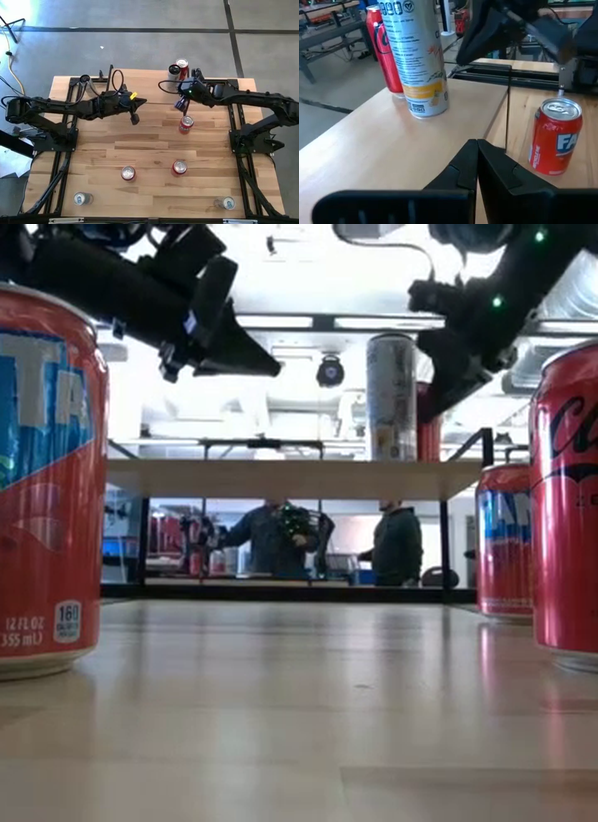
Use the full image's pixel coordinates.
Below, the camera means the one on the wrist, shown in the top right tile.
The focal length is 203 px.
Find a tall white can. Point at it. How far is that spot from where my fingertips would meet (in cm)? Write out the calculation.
Where the fingertips would meet: pixel (477, 149), depth ~ 11.0 cm
Tall white can: pixel (416, 56), depth ~ 21.6 cm
Forward = object depth - fingertip depth = 21.6 - 11.0 = 10.6 cm
Right of the fingertips ~ -5.5 cm
Down from the fingertips ~ -8.1 cm
Straight-line distance = sqrt(forward**2 + right**2 + down**2) = sqrt(10.6**2 + (-5.5)**2 + (-8.1)**2) = 14.4 cm
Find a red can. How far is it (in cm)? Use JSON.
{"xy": [383, 46], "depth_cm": 26.2}
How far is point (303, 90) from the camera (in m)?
2.676
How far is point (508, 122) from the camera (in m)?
0.463
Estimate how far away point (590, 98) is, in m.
0.505
